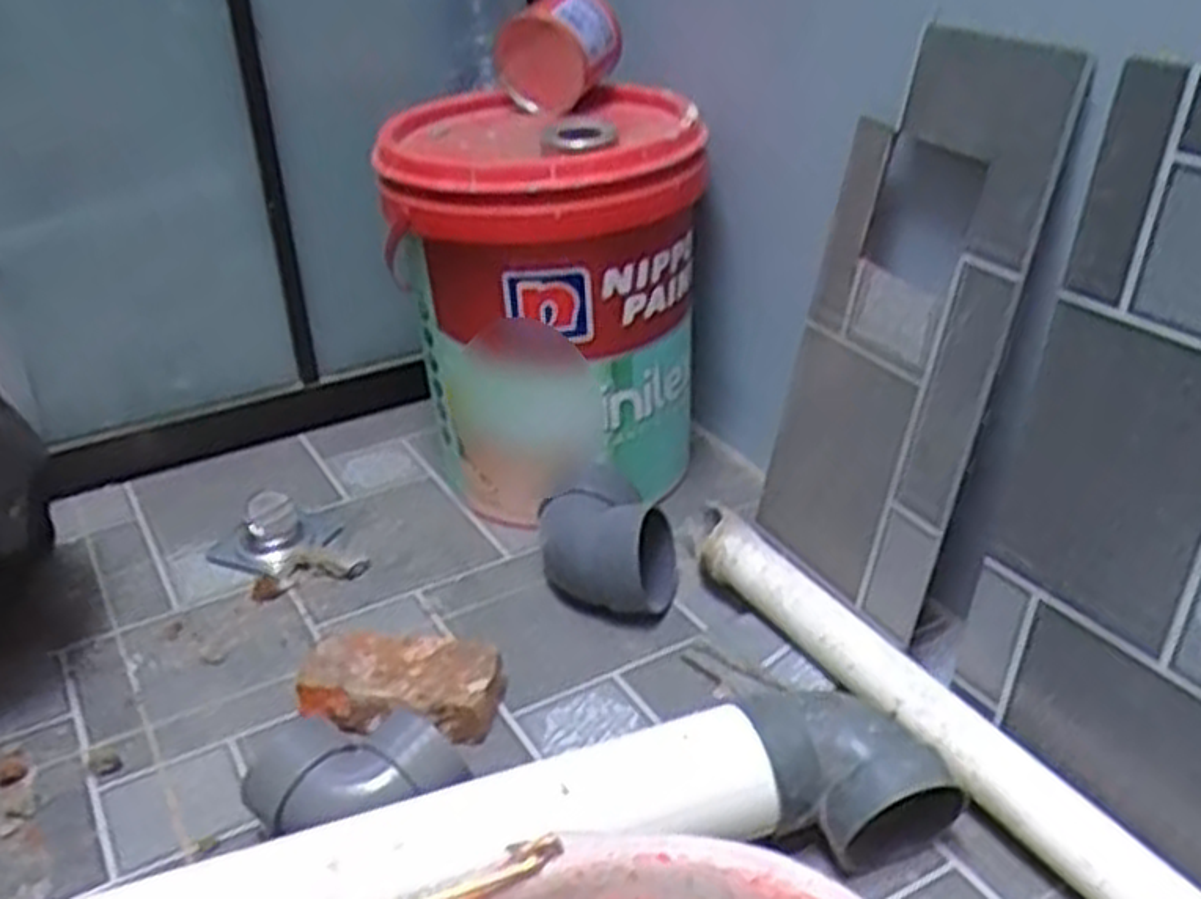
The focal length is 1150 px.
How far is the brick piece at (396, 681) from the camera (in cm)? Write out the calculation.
Opposite edges: (298, 671), (504, 694)
Real size ~ 17.0 cm
Size in pixels = sqrt((504 - 298)**2 + (694 - 671)**2) = 207 px
Distance = focal length * real size / size in pixels = 1150 * 17.0 / 207 = 94.4 cm
